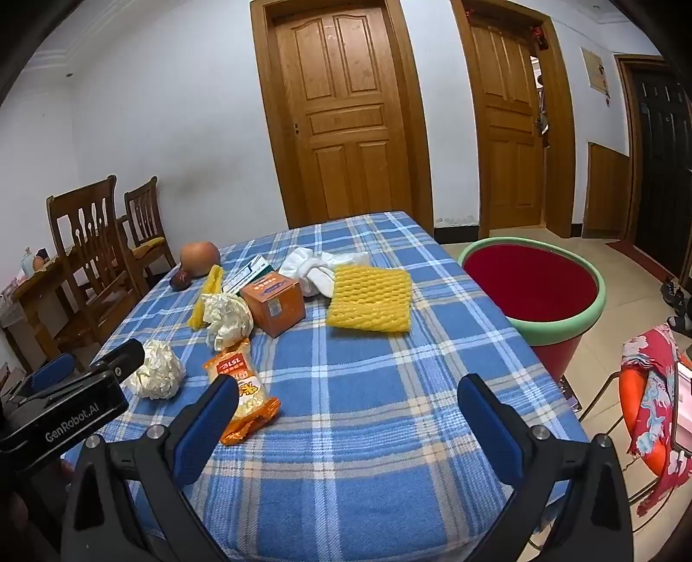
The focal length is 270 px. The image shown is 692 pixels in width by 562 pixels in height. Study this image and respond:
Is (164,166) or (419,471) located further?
(164,166)

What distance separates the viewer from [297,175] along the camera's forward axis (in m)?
1.72

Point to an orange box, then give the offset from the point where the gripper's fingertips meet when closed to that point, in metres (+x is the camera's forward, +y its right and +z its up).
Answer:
(273,303), offset (0.112, -0.069, 0.034)

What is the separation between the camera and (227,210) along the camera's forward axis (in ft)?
5.47

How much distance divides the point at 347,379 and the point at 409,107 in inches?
68.24

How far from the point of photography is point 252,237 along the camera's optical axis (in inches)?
70.32

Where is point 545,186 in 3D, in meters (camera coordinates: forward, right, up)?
(1.658, 1.709, 0.983)

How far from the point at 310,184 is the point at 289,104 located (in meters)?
0.64

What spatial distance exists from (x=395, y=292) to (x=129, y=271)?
1.24 metres

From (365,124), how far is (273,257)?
1.61 m

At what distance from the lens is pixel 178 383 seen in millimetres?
197

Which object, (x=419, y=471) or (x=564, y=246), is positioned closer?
(x=419, y=471)

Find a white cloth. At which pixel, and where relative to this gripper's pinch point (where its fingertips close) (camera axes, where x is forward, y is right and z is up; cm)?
(320,266), offset (16.8, -3.1, 7.5)

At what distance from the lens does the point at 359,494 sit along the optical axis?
121 millimetres

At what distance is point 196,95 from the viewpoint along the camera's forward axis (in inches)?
46.79

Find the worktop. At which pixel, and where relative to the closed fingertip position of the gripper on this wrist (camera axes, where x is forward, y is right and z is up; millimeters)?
(367,389), offset (58, 14, -29)

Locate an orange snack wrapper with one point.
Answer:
(244,389)

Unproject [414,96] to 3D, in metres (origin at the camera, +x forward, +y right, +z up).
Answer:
(1.244, 0.418, 1.259)

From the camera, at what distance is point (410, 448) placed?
141mm

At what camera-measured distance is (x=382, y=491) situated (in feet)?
0.40

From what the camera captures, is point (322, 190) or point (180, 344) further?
point (322, 190)
